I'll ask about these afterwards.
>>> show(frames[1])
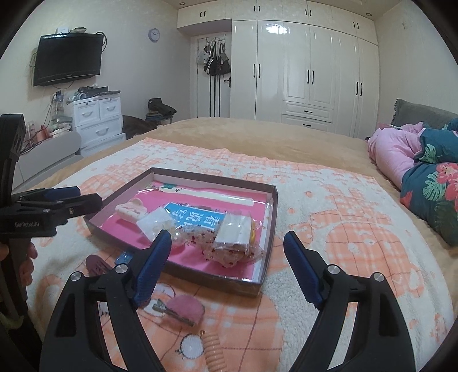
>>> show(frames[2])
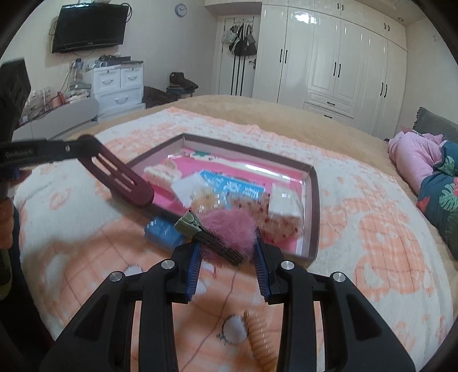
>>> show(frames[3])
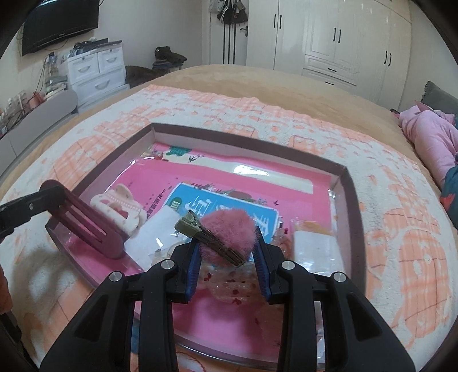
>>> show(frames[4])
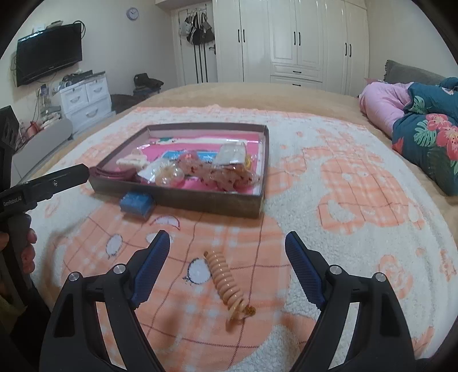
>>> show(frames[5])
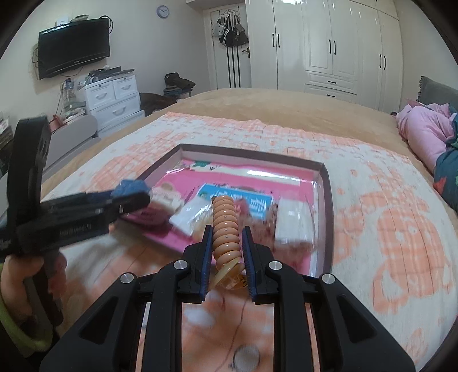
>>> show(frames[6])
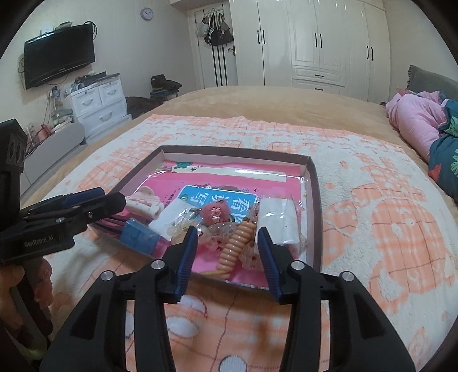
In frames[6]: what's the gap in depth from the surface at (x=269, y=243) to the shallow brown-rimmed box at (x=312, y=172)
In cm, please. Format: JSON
{"answer_cm": 14.9}

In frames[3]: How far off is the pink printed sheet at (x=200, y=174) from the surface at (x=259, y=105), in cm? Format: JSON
{"answer_cm": 27.6}

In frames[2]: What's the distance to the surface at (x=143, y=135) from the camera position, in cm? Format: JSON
{"answer_cm": 45.9}

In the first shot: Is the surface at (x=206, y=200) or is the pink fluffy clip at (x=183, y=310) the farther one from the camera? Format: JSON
{"answer": "surface at (x=206, y=200)"}

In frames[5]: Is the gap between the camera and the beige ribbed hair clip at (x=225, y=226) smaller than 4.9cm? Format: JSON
{"answer": false}

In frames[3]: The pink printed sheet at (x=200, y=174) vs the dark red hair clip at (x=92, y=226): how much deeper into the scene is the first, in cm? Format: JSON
{"answer_cm": 9.1}

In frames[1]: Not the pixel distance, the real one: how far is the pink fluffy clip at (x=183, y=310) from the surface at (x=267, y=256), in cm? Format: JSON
{"answer_cm": 11.5}

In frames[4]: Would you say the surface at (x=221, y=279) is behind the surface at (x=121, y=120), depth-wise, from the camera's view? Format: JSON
{"answer": false}

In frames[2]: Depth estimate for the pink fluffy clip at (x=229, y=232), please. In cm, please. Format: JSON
{"answer_cm": 9.5}

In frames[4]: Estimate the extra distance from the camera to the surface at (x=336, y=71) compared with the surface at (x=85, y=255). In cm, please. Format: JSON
{"answer_cm": 159.3}

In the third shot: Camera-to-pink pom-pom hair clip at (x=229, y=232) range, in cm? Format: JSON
{"answer_cm": 9.5}

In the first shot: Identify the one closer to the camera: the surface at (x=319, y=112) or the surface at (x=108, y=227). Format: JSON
{"answer": "surface at (x=108, y=227)"}

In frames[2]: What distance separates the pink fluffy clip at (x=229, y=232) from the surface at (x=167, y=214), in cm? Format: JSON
{"answer_cm": 11.7}

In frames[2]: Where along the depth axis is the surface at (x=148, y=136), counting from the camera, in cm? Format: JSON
{"answer_cm": 44.9}

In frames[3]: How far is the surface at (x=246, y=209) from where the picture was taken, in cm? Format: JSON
{"answer_cm": 18.3}

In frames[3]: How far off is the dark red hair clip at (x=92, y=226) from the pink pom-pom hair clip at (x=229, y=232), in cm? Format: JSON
{"answer_cm": 13.7}

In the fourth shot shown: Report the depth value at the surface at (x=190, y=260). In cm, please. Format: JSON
{"answer_cm": 16.6}

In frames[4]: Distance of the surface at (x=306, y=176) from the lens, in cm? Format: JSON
{"answer_cm": 26.1}

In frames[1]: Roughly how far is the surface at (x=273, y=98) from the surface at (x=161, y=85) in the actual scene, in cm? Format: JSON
{"answer_cm": 171.7}

